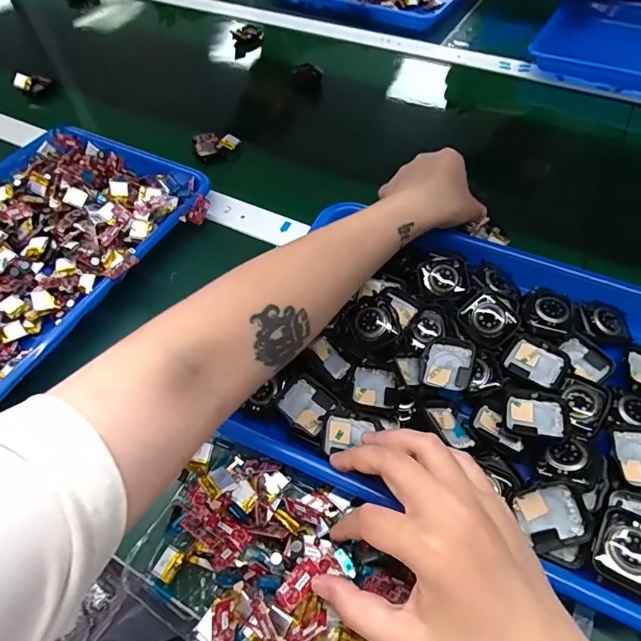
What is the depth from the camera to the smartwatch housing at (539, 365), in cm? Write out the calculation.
Edge pixels: (504, 351), (565, 376)
Actual size across the line of sight ≈ 4.8 cm
Size in the image = √((565 − 504)² + (376 − 351)²) = 66 px
Focal length ≈ 450 px
Depth = focal length × actual size / size in the image = 450 × 4.8 / 66 = 32.7 cm
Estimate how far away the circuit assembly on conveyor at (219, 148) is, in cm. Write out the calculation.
Edge pixels: (192, 152), (241, 140)
Actual size across the line of sight ≈ 6.1 cm
Size in the image = √((241 − 192)² + (152 − 140)²) = 50 px
Depth = focal length × actual size / size in the image = 450 × 6.1 / 50 = 54.9 cm
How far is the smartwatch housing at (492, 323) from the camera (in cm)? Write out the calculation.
Edge pixels: (467, 301), (503, 343)
Actual size across the line of sight ≈ 4.3 cm
Size in the image = √((503 − 467)² + (343 − 301)²) = 55 px
Depth = focal length × actual size / size in the image = 450 × 4.3 / 55 = 35.2 cm
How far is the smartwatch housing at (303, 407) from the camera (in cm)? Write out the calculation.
Edge pixels: (283, 392), (325, 419)
Actual size across the line of sight ≈ 3.6 cm
Size in the image = √((325 − 283)² + (419 − 392)²) = 50 px
Depth = focal length × actual size / size in the image = 450 × 3.6 / 50 = 32.4 cm
